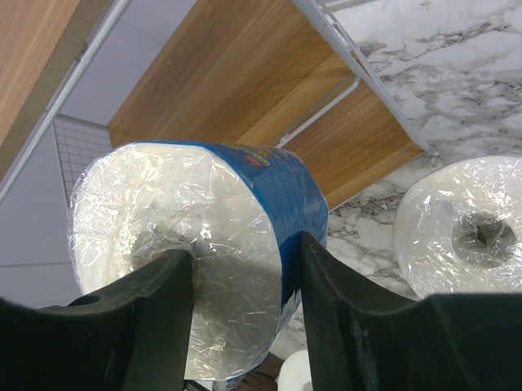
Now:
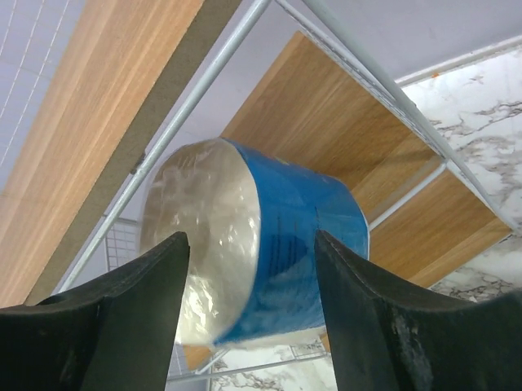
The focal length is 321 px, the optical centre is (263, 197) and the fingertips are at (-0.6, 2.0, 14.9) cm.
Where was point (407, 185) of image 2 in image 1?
[326, 98]
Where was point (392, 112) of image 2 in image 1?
[320, 32]
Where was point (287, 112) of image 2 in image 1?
[233, 21]
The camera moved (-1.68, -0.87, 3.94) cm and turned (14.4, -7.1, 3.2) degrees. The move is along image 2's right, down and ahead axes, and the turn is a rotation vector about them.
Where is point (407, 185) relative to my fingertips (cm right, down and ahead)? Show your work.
Same point in image 1: (326, 98)
Lens distortion: small
Corrected for the turn = (326, 98) rotated by (-14.4, 7.1, -3.2) degrees = (361, 176)
Shift in x = 361 - 407 = -46 px
Pixels from centre = 361 - 263 = 98 px
Depth = (focal length * move right - pixels from centre * move ahead) / shift = (321 * (-1.68) - 98 * 3.94) / (-46) = (-539.28 - 386.12) / (-46) = -925.4 / (-46) = 20.1 cm
Right of the camera = (x - centre x) * depth / focal length = (407 - 263) * 20.1 / 321 = 9.0 cm
Down from the camera = (y - centre y) * depth / focal length = (185 - 197) * 20.1 / 321 = -0.8 cm
From the fingertips = (right, down, depth) - fingertips = (9.0, -0.8, 20.1) - (-0.6, 2.0, 14.9) = (9.6, -2.8, 5.2) cm
If I closed now, would that point be between the fingertips? no
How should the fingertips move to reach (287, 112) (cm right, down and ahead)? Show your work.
Same point in image 1: (233, 21)
Lens distortion: small
Corrected for the turn = (233, 21) rotated by (-14.4, 7.1, -3.2) degrees = (267, 116)
Shift in x = 267 - 287 = -20 px
Pixels from centre = 267 - 263 = 4 px
Depth = (focal length * move right - pixels from centre * move ahead) / shift = (321 * (-1.68) - 4 * 3.94) / (-20) = (-539.28 - 15.76) / (-20) = -555.04 / (-20) = 27.8 cm
Right of the camera = (x - centre x) * depth / focal length = (287 - 263) * 27.8 / 321 = 2.1 cm
Down from the camera = (y - centre y) * depth / focal length = (112 - 197) * 27.8 / 321 = -7.4 cm
From the fingertips = (right, down, depth) - fingertips = (2.1, -7.4, 27.8) - (-0.6, 2.0, 14.9) = (2.7, -9.4, 12.9) cm
If I closed now, would that point be between the fingertips? no
